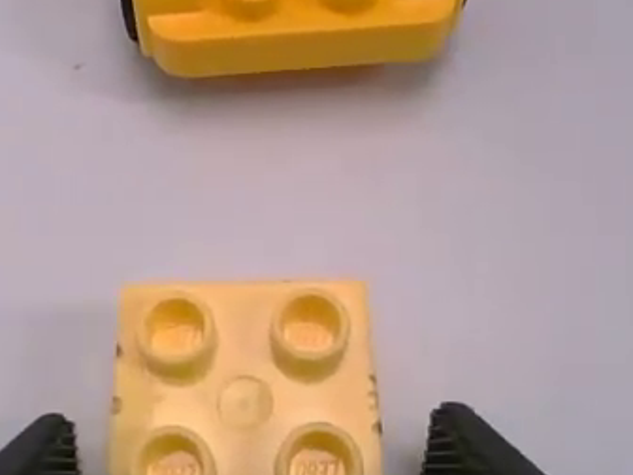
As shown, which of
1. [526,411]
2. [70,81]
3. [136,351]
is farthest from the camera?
[70,81]

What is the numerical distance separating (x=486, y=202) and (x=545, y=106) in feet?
0.08

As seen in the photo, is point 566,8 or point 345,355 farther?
point 566,8

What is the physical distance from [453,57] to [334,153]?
0.106 ft

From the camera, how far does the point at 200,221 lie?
0.394ft

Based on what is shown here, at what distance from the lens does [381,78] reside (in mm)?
136

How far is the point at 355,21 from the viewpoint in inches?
4.53

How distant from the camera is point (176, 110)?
0.13 m

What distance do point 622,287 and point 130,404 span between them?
0.08 metres

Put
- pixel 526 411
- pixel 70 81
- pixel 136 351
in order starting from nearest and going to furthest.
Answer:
pixel 136 351 < pixel 526 411 < pixel 70 81

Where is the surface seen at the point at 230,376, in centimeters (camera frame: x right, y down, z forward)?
(-1.0, 1.6, 8.7)

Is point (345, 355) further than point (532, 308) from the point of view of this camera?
No

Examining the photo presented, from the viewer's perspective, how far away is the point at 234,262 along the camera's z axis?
0.12 metres

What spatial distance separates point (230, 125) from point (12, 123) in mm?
39

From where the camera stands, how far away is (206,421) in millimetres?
85

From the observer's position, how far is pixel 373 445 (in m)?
0.08

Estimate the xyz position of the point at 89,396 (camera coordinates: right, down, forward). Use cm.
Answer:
(-3.3, 2.3, 10.6)

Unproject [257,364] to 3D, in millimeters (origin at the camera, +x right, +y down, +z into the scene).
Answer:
(-7, 15, 88)

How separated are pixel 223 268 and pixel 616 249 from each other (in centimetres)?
6.3

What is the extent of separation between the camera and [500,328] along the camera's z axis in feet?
0.38

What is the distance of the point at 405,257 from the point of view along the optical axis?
0.391 feet

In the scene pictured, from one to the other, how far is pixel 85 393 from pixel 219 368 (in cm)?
2.9

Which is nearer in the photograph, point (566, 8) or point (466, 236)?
point (466, 236)
